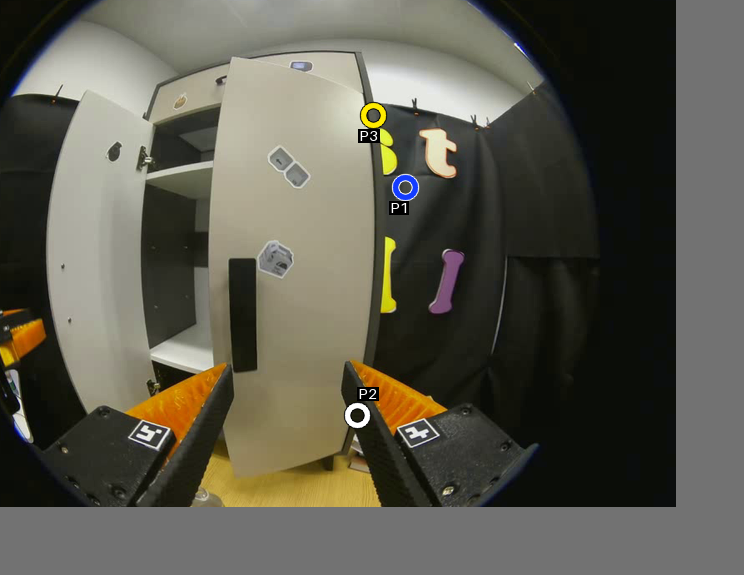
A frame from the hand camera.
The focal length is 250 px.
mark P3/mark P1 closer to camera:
mark P3
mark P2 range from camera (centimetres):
10.4
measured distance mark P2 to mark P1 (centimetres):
98.7
